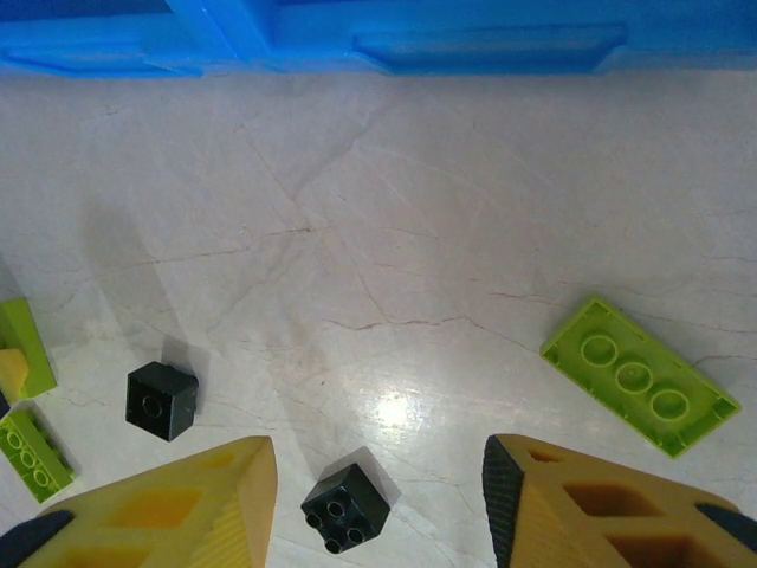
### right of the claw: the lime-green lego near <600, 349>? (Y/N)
Y.

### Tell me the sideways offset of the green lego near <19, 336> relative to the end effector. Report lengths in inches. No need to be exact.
Left by 9 in.

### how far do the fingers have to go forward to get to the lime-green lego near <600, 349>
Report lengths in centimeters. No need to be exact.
8 cm.

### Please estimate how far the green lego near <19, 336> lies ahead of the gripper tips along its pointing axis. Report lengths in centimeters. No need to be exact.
18 cm.

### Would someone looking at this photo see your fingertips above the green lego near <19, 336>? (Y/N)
N.

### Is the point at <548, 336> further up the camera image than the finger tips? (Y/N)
Y.

